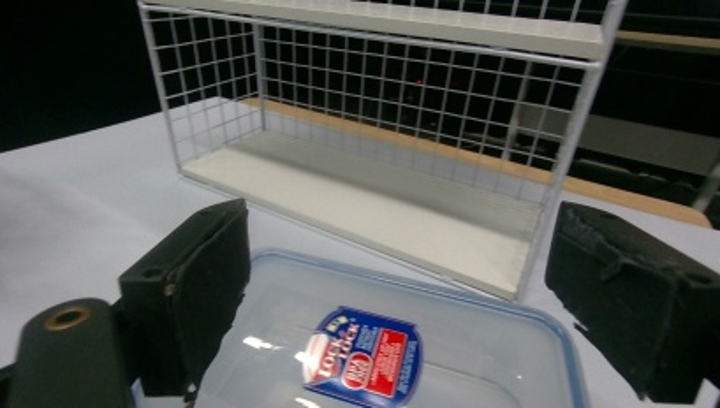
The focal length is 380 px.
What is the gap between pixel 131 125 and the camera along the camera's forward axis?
0.594 meters

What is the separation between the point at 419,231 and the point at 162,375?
317 mm

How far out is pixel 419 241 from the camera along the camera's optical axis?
1.160 feet

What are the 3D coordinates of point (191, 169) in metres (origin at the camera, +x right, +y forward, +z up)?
(-0.201, 0.455, 0.041)

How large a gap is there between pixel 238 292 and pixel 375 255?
0.269 meters

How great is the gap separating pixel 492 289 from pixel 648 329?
0.257 metres

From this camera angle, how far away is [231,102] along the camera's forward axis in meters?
0.718

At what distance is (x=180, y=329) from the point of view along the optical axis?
62 millimetres

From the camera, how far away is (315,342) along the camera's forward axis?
0.268m

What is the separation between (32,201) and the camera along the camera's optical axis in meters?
0.399

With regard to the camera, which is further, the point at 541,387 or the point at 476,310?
the point at 476,310

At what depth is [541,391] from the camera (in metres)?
0.243

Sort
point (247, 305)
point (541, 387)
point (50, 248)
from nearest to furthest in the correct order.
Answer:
point (541, 387) → point (247, 305) → point (50, 248)

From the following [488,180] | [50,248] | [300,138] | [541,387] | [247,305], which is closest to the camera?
[541,387]

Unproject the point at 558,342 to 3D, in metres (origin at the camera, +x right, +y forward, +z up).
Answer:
(0.145, 0.277, -0.100)

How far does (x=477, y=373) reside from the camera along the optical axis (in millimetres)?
252

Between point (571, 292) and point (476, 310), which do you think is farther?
point (476, 310)

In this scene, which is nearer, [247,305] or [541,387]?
[541,387]

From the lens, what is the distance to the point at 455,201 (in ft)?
1.374

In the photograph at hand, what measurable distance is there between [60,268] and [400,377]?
0.291 metres

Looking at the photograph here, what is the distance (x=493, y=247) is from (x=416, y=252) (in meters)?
0.074

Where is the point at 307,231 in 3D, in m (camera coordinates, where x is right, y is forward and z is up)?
(-0.052, 0.381, -0.027)
